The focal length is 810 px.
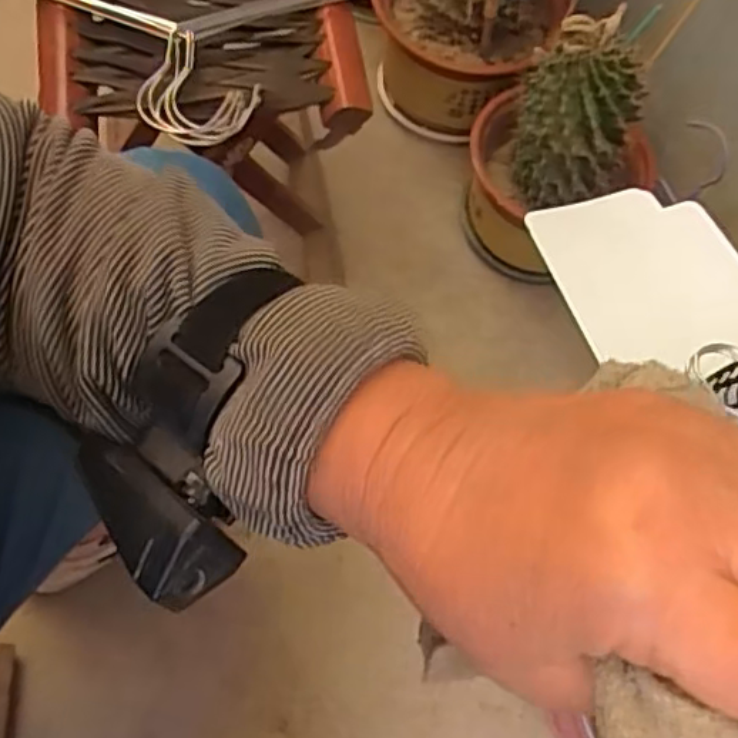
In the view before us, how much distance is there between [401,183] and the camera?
93.3 centimetres

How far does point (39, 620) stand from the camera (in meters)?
0.695

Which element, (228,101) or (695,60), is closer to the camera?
(228,101)

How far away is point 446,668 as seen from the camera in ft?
0.940

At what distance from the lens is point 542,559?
0.634ft

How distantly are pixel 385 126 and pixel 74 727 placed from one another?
28.17 inches

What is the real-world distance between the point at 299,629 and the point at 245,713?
77mm

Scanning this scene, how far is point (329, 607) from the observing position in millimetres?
722

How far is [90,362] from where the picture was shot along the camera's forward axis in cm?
26.6

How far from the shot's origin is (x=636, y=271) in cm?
62.6

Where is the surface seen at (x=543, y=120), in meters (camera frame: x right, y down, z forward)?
(0.160, -0.229, 0.734)

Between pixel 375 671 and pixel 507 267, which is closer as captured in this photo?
pixel 375 671

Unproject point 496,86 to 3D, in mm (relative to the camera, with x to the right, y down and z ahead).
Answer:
(139, -308, 869)

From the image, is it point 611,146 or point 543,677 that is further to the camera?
point 611,146

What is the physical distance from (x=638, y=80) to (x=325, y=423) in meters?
0.602

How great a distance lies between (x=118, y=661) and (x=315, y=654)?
16.3cm

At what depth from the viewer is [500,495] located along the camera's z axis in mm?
211

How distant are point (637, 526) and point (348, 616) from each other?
0.570 meters

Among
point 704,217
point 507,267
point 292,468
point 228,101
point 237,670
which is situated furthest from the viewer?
point 507,267

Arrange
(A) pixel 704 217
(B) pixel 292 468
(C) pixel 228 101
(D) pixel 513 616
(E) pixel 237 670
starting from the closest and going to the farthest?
(D) pixel 513 616, (B) pixel 292 468, (C) pixel 228 101, (A) pixel 704 217, (E) pixel 237 670

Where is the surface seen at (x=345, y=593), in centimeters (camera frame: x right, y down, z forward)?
(-2.1, 19.7, 72.9)

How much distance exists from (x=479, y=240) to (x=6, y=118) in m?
0.657

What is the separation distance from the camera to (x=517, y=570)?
19.7 centimetres
